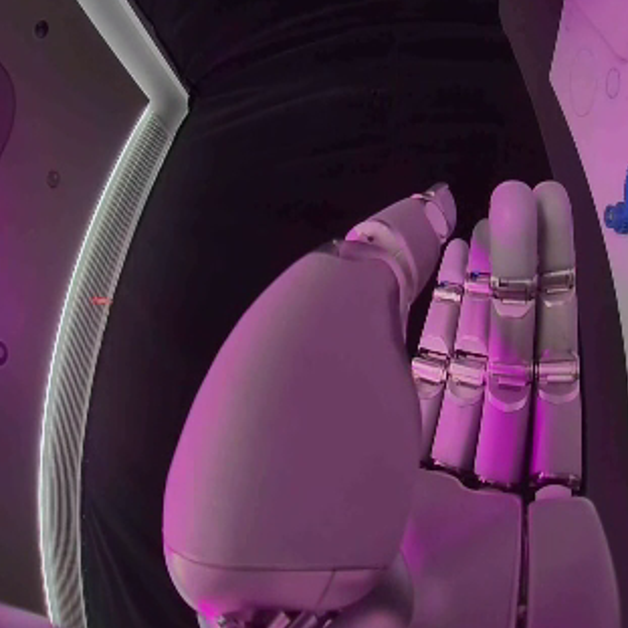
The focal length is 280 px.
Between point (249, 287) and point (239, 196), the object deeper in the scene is point (239, 196).
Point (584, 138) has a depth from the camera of 6.7 inches.
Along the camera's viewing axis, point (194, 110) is 56.1 inches out.
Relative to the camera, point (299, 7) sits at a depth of 39.3 inches.
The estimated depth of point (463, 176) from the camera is 24.1 inches.
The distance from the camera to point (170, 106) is 56.6 inches.
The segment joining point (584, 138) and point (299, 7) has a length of 53.2 inches.
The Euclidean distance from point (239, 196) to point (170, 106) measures 40.6 inches.
